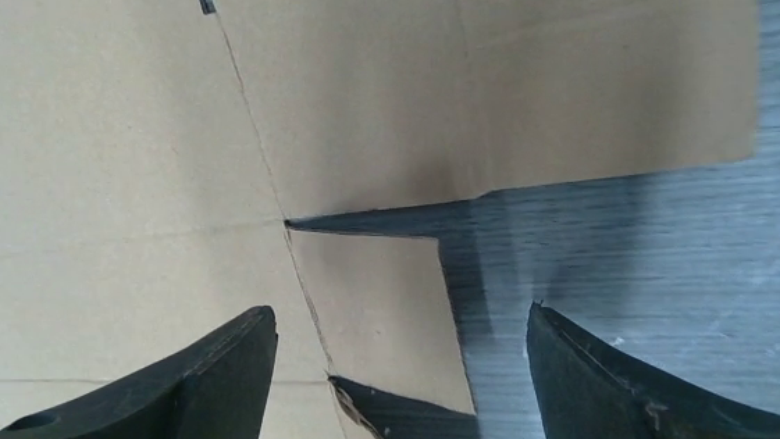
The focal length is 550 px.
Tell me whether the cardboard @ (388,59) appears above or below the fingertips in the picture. above
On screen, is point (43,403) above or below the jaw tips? below
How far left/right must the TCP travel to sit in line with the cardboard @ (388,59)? 2 mm left
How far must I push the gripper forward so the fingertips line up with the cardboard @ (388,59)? 44 mm
